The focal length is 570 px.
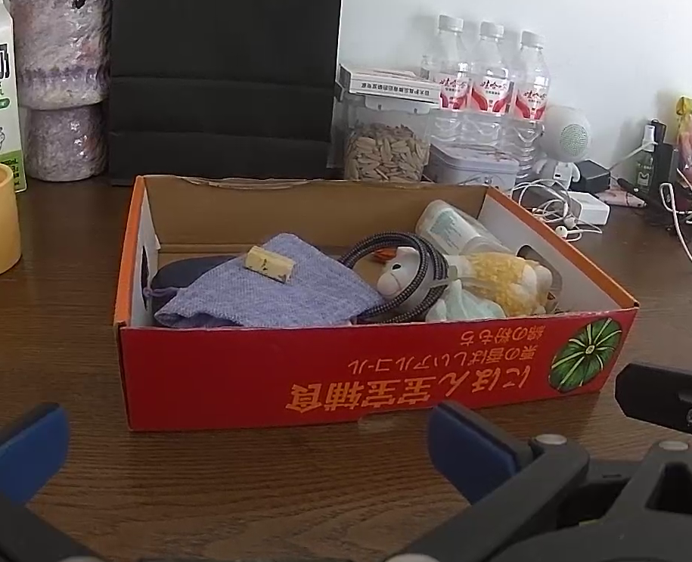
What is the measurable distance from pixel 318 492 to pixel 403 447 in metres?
0.061

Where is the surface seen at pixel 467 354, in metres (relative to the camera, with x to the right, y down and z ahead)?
(0.070, 0.041, 0.315)

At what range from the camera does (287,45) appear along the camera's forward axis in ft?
1.897

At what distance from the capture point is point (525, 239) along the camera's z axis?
1.561 ft

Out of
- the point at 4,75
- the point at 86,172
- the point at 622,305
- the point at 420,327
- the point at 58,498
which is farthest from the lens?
the point at 86,172

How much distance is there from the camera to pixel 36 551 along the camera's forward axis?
0.188ft

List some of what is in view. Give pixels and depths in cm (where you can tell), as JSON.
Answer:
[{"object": "coiled grey cable", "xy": [393, 265]}, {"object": "red cardboard box", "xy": [359, 380], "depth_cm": 30.2}, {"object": "yellow plush toy", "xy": [495, 272], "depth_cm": 37.3}, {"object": "purple knitted cloth", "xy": [268, 291], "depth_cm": 35.2}]

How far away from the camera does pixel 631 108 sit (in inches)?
32.11

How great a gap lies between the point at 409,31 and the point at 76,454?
25.70 inches

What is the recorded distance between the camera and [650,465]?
85mm

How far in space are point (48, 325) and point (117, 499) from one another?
6.61 inches

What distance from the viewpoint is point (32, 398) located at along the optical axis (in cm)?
29.2

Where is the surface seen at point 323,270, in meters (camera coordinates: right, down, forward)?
(-0.016, -0.008, 0.404)

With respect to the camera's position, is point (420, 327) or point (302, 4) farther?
point (302, 4)

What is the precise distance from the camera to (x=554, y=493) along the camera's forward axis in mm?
80

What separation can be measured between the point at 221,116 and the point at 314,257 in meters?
0.277

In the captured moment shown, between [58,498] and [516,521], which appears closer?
[516,521]

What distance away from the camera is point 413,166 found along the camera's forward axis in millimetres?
667
